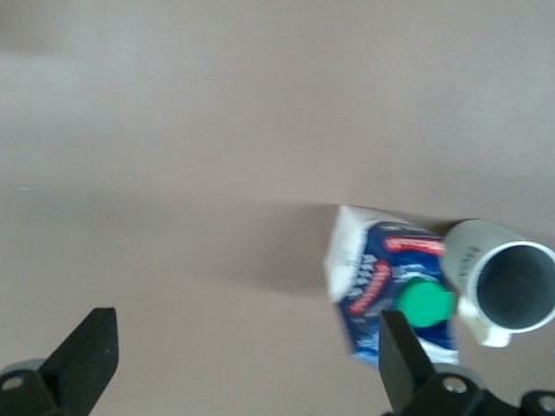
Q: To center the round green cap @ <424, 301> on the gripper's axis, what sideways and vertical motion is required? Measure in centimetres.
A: The gripper should go 10.5 centimetres to the right and 3.3 centimetres down.
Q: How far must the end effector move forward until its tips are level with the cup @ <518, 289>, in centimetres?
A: About 25.7 centimetres.
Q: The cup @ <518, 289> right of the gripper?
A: Yes.
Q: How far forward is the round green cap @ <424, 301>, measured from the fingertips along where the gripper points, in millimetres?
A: About 117 millimetres, forward only.
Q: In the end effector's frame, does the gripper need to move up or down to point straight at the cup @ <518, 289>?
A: For pointing at the cup @ <518, 289>, the required vertical shift in the gripper frame is down.
